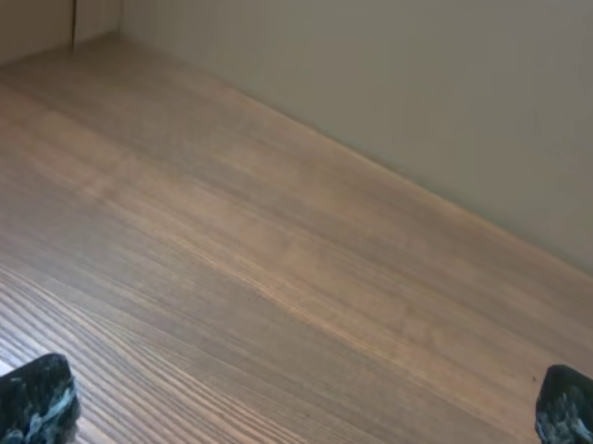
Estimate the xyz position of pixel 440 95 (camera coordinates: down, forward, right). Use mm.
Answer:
(-194, 733, 220)

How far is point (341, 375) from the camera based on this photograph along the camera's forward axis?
1.592 ft

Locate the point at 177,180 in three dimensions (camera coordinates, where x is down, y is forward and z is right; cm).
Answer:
(-5.3, 62.1, -15.0)

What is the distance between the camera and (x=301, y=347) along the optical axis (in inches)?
19.51

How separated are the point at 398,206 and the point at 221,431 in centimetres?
44.8

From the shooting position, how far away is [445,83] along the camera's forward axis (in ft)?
2.37

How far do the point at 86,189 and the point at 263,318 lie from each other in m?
0.25

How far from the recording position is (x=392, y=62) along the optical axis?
0.73 metres

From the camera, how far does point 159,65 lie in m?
0.82

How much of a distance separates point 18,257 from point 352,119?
0.53 m

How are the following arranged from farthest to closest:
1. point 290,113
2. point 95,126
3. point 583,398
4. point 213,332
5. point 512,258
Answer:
1. point 290,113
2. point 512,258
3. point 95,126
4. point 213,332
5. point 583,398

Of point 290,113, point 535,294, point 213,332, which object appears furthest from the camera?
point 290,113

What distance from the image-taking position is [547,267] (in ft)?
2.49

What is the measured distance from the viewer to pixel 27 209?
509 millimetres

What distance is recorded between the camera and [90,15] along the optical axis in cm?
78.7

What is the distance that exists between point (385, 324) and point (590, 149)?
42.3 centimetres

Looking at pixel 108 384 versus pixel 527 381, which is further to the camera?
pixel 527 381

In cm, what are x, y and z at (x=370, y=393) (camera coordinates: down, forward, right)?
(16.9, 48.1, 7.3)

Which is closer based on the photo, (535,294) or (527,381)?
(527,381)

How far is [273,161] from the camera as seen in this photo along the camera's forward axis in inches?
28.46

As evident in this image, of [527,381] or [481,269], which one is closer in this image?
[527,381]

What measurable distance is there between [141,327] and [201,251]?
0.12 metres

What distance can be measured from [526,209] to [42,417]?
2.662 ft
